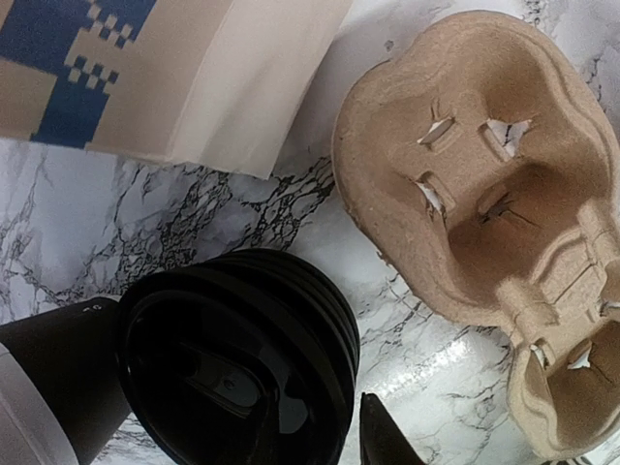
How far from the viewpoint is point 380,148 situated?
11.3cm

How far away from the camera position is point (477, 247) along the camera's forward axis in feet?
0.44

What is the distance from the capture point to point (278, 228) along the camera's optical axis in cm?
15.5

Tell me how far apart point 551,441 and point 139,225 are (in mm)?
245

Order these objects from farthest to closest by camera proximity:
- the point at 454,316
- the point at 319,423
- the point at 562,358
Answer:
1. the point at 562,358
2. the point at 454,316
3. the point at 319,423

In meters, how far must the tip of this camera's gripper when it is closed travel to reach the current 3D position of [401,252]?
0.06

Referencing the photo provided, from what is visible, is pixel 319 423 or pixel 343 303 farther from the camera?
pixel 343 303

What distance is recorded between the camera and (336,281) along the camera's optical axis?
15.5cm

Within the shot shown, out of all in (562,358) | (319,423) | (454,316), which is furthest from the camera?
(562,358)

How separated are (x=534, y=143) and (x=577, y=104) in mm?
30

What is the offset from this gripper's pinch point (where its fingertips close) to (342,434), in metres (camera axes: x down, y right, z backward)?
(0.002, 0.006, 0.012)

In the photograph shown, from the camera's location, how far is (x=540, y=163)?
121 millimetres

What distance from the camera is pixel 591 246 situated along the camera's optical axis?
0.312ft

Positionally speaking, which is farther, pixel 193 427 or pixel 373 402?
pixel 193 427

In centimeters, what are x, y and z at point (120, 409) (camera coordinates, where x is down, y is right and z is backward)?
(8.3, -9.6, -12.6)

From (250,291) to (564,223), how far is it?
0.383 ft

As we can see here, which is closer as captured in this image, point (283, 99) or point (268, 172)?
point (283, 99)

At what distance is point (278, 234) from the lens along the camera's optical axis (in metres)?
0.16

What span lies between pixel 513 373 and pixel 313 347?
87mm

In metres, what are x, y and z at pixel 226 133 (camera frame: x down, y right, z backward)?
(-0.031, -0.026, -0.090)

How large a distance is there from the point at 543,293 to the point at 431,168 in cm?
7.3

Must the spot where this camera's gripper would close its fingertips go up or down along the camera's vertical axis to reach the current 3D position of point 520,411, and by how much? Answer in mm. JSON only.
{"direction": "down", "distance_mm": 20}

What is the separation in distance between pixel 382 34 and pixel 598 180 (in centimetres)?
11.7

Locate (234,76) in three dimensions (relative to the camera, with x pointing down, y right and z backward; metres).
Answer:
(-0.043, -0.022, -0.078)

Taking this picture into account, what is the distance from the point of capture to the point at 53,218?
0.18 metres

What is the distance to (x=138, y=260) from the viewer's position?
17.0cm

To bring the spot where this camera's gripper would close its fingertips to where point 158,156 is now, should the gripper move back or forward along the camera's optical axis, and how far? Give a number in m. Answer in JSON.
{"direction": "back", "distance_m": 0.027}
